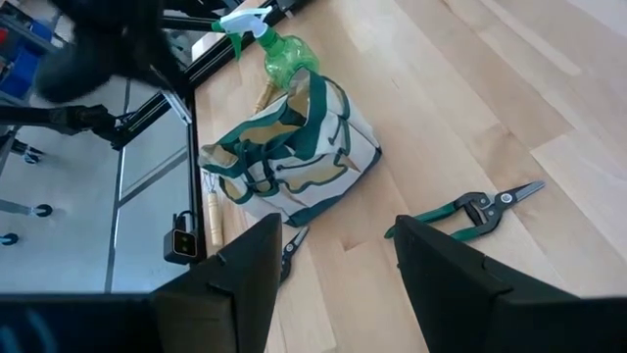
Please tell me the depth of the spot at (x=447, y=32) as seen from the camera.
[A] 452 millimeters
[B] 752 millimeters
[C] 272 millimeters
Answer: A
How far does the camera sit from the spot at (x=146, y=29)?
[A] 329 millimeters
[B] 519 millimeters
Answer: A
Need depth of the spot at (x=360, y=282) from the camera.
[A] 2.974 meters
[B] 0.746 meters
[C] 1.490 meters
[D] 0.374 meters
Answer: D
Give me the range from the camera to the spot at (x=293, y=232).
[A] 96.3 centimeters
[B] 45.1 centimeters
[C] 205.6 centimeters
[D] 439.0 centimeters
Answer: B
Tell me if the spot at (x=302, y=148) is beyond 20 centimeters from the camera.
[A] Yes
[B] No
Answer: A
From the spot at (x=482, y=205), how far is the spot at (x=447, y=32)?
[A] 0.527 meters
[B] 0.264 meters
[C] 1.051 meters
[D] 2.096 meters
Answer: B
